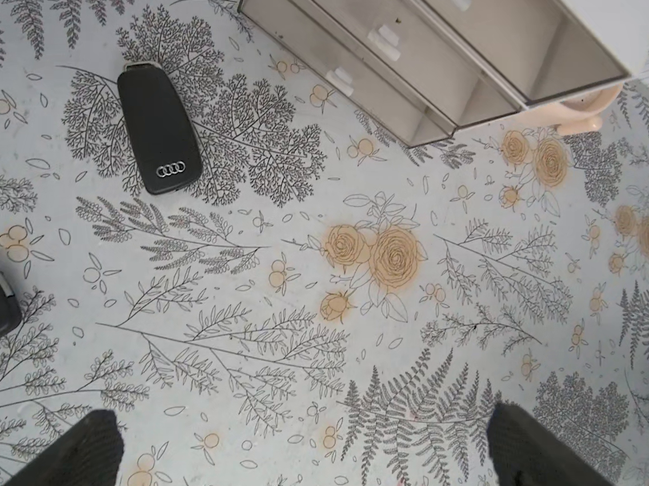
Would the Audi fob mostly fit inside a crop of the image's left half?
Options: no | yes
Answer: yes
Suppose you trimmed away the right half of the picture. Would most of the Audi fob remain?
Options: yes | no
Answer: yes
